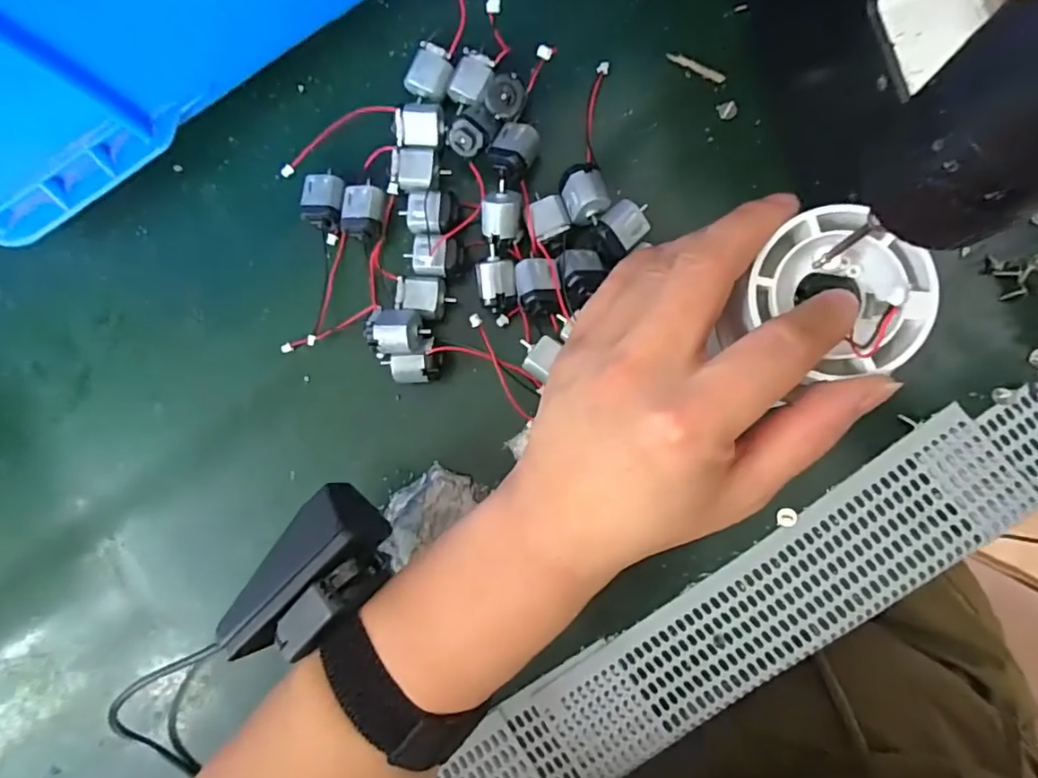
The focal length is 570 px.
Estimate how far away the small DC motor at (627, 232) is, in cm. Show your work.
Endpoints: (598, 250), (646, 205)
Actual size ≈ 3.0 cm
Size in the image = √((646 − 598)² + (250 − 205)²) = 66 px
Depth = focal length × actual size ÷ size in the image = 570 × 3.0 ÷ 66 = 25.9 cm
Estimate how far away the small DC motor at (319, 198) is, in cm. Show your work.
Endpoints: (321, 173), (322, 230)
Actual size ≈ 2.7 cm
Size in the image = √((322 − 321)² + (230 − 173)²) = 57 px
Depth = focal length × actual size ÷ size in the image = 570 × 2.7 ÷ 57 = 27.0 cm
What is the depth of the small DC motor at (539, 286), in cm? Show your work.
Endpoints: (535, 258), (535, 315)
Actual size ≈ 2.5 cm
Size in the image = 315 − 258 = 57 px
Depth = focal length × actual size ÷ size in the image = 570 × 2.5 ÷ 57 = 25.0 cm
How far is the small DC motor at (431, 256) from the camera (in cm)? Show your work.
Endpoints: (403, 256), (458, 256)
Actual size ≈ 2.6 cm
Size in the image = 458 − 403 = 55 px
Depth = focal length × actual size ÷ size in the image = 570 × 2.6 ÷ 55 = 26.9 cm
